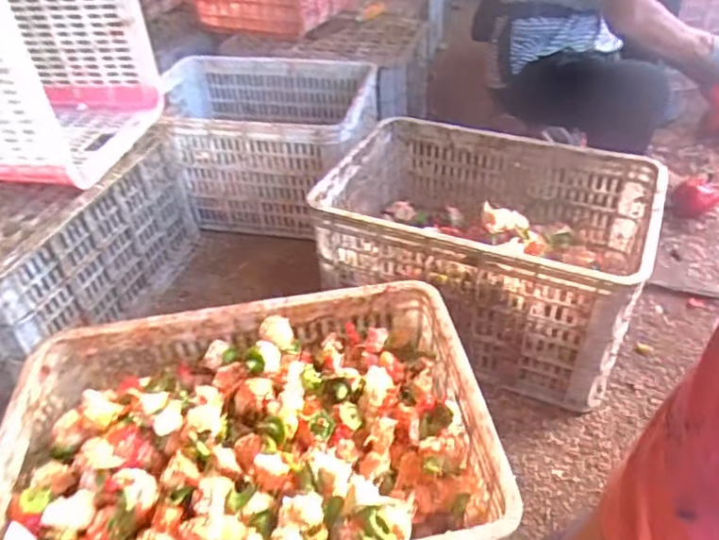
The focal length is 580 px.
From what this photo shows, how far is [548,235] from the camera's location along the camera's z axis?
3.357 feet

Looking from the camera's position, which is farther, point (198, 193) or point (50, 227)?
point (198, 193)

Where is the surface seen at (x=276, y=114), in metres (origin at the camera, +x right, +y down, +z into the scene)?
(-0.213, -0.401, 1.496)

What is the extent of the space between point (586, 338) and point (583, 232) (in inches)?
12.84

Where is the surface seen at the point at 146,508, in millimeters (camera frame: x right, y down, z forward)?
(-211, 237, 574)

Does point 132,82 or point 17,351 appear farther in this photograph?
point 132,82

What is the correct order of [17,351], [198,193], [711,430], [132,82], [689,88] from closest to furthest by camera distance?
[711,430] → [17,351] → [132,82] → [198,193] → [689,88]

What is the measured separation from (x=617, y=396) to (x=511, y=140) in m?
0.483

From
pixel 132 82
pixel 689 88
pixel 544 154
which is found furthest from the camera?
pixel 689 88

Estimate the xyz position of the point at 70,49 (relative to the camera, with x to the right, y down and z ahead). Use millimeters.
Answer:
(-574, -438, 1149)

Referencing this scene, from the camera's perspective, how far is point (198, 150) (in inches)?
47.84

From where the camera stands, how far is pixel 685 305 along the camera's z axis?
110.3cm

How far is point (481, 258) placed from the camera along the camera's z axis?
84.2 cm

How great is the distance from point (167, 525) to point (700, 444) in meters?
0.502

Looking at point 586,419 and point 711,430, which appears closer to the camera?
point 711,430

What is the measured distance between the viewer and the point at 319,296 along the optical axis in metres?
0.750

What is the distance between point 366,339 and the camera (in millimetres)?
778

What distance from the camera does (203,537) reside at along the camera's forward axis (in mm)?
498

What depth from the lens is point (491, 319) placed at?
2.985 ft

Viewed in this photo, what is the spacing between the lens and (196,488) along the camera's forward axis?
573mm

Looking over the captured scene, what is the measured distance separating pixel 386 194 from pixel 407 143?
0.130 m

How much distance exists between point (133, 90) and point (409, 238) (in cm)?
70.6

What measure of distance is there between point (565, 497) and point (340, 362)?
0.387 m
